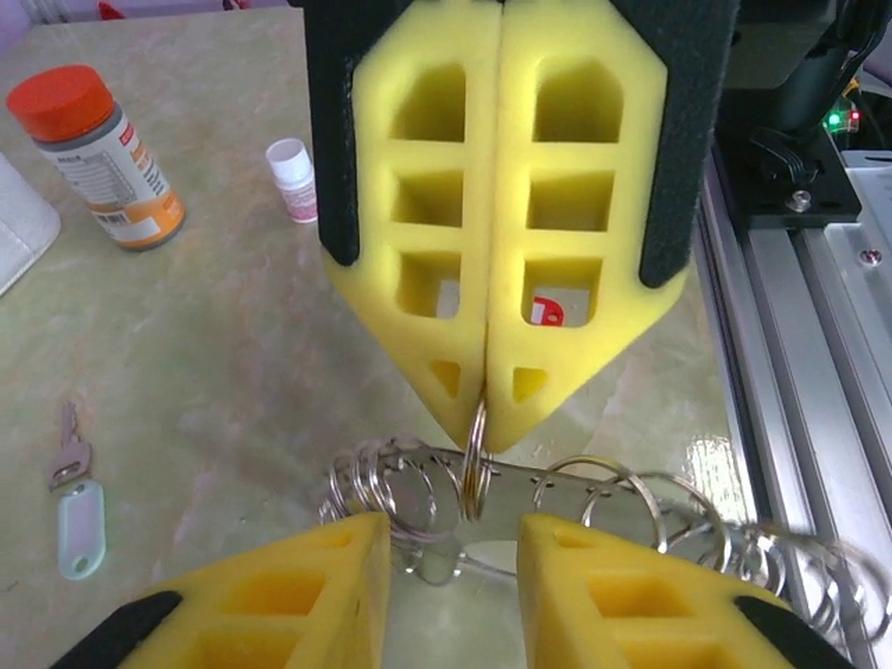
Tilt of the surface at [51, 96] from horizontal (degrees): 4
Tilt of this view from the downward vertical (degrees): 37
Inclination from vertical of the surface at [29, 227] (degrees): 0
